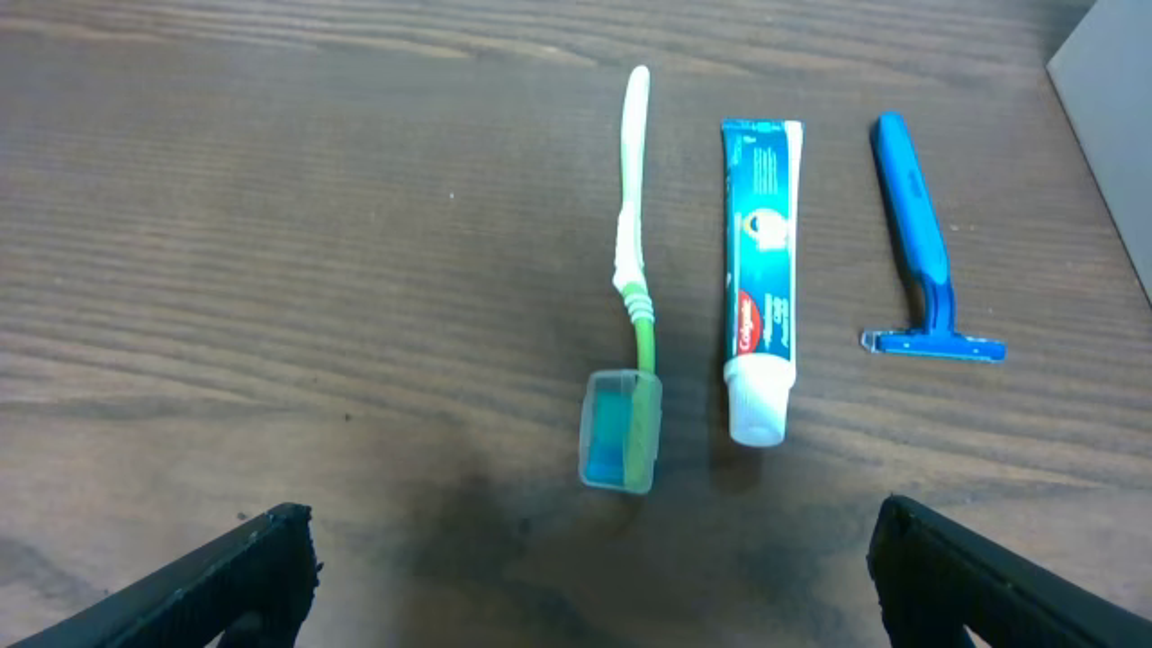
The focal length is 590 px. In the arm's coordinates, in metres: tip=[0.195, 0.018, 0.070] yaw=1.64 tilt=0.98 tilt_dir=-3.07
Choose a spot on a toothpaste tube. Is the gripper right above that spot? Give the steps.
Toothpaste tube: pixel (762, 143)
Going straight down, the gripper lands at: (576, 586)
Error right in the picture ~ 0.072 m
Error up in the picture ~ 0.162 m
Picture right, in the arm's axes = (cos(yaw), sin(yaw)) = (cos(1.64), sin(1.64)) = (-0.069, 0.998)
Picture up, in the arm's axes = (-sin(yaw), cos(yaw)) = (-0.998, -0.069)
Move = error right * picture right + error up * picture up = 0.072 * (-0.069, 0.998) + 0.162 * (-0.998, -0.069) = (-0.167, 0.061) m
Goal = tip + move = (0.195, 0.018) + (-0.167, 0.061) = (0.028, 0.079) m
Length of the move = sqrt((-0.167)**2 + 0.061**2) = 0.178 m
Lined up (within 0.02 m)? 0.178 >= 0.02, so no
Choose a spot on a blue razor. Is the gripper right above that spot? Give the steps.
Blue razor: pixel (933, 341)
Going straight down, the gripper lands at: (576, 586)
Error right in the picture ~ 0.118 m
Error up in the picture ~ 0.075 m
Picture right, in the arm's axes = (cos(yaw), sin(yaw)) = (cos(1.64), sin(1.64)) = (-0.069, 0.998)
Picture up, in the arm's axes = (-sin(yaw), cos(yaw)) = (-0.998, -0.069)
Move = error right * picture right + error up * picture up = 0.118 * (-0.069, 0.998) + 0.075 * (-0.998, -0.069) = (-0.083, 0.113) m
Goal = tip + move = (0.195, 0.018) + (-0.083, 0.113) = (0.112, 0.131) m
Length of the move = sqrt((-0.083)**2 + 0.113**2) = 0.140 m
Lined up (within 0.02 m)? 0.140 >= 0.02, so no
